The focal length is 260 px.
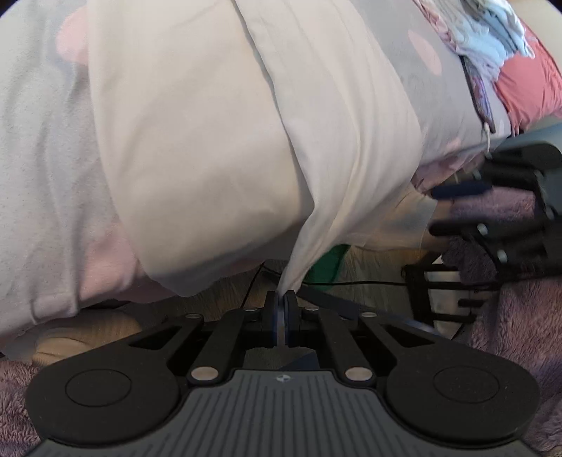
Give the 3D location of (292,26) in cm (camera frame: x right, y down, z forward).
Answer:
(0.5, -12.4, 12.0)

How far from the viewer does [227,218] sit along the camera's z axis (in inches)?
4.23

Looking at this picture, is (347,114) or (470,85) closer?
(347,114)

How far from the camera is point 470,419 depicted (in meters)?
0.04

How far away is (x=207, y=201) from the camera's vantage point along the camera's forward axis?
101 millimetres

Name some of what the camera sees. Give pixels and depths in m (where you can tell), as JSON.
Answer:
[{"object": "black cable", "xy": [351, 283]}, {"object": "cream garment", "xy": [210, 140], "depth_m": 0.100}, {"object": "red cloth", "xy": [527, 80]}]

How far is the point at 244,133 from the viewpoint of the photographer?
107mm

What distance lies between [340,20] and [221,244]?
0.602ft

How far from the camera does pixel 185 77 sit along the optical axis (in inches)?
3.71

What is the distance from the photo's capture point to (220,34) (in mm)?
101

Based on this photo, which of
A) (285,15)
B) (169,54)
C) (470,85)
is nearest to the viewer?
(169,54)

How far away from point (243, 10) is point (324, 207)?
0.12 meters

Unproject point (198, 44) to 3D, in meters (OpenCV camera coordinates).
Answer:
(-0.041, -0.091, 0.096)

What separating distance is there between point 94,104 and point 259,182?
8.1cm

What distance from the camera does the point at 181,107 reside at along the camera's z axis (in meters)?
0.09

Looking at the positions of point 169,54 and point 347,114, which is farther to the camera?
point 347,114

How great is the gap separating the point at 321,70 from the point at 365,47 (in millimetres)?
65

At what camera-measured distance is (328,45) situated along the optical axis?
0.440 ft
